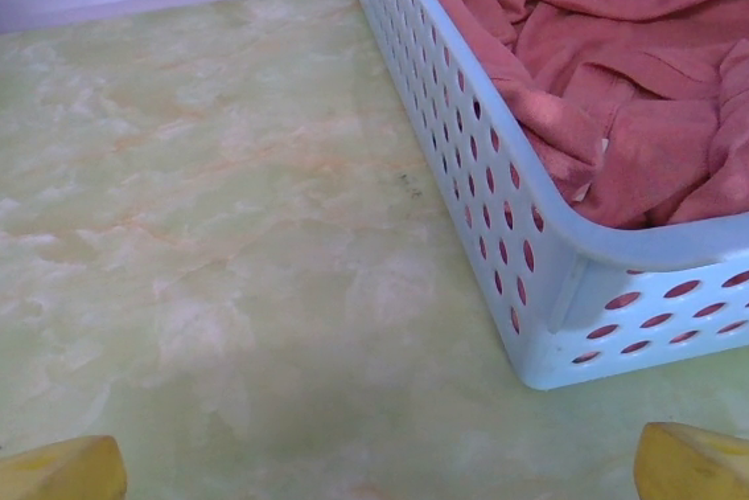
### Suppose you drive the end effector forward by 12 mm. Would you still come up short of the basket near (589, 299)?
yes

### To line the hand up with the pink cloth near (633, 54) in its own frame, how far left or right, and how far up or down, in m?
The gripper should go 0.130 m right and 0.055 m up.

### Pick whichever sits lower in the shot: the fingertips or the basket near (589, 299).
The fingertips are lower in the shot.

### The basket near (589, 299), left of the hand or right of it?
The basket near (589, 299)? right.

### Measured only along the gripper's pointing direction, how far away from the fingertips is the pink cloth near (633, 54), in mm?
Estimated 203 mm.

